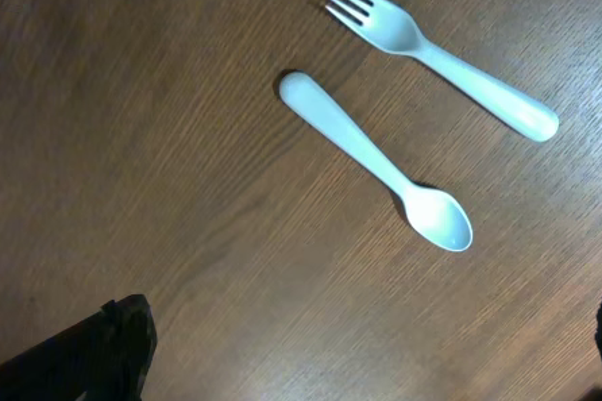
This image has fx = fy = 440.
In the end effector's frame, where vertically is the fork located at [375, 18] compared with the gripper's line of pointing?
Up by 0.040 m.
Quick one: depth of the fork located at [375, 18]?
0.250 m.
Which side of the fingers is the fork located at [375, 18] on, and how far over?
Right by 0.005 m.
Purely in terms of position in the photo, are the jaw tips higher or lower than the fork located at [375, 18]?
Lower.
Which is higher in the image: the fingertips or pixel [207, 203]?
Pixel [207, 203].
